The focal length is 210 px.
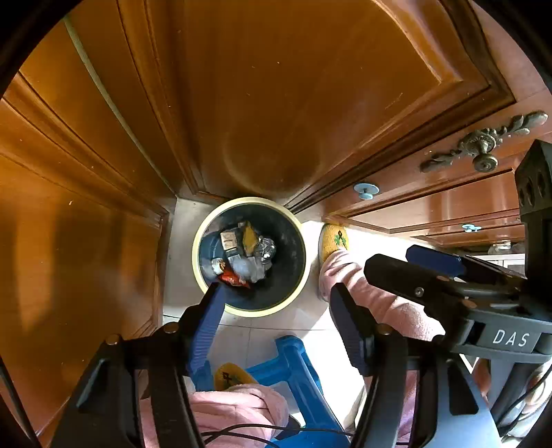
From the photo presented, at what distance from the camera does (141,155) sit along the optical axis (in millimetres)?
267

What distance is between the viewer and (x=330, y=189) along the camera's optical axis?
1.050ft

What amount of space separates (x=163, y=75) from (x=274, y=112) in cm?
10.4

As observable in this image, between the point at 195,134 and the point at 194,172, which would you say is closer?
the point at 195,134

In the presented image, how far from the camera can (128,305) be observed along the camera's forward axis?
11.37 inches

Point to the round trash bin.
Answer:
[207, 237]

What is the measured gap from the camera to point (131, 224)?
0.29 meters

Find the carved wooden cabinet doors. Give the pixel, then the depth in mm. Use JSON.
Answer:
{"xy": [276, 103], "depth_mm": 153}

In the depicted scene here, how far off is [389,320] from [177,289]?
55.9 centimetres

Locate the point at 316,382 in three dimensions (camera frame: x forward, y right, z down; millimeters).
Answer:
(477, 116, 412)

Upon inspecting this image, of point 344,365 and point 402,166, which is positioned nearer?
point 402,166

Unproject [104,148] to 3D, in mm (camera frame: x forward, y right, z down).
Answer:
(163, -187, -94)

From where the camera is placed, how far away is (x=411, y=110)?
0.12 meters

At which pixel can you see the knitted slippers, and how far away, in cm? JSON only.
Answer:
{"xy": [333, 239], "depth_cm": 66.5}

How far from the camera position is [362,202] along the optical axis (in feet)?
1.22

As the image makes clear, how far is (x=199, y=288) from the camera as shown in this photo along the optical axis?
23.24 inches

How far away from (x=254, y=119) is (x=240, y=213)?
12.80 inches

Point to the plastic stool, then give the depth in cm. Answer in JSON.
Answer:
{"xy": [293, 365], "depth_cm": 49.8}

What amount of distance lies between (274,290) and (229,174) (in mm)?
291

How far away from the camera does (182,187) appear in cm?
46.0

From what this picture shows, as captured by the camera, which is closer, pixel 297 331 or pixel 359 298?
pixel 359 298

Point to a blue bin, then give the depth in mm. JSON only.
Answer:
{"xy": [293, 275], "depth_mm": 474}
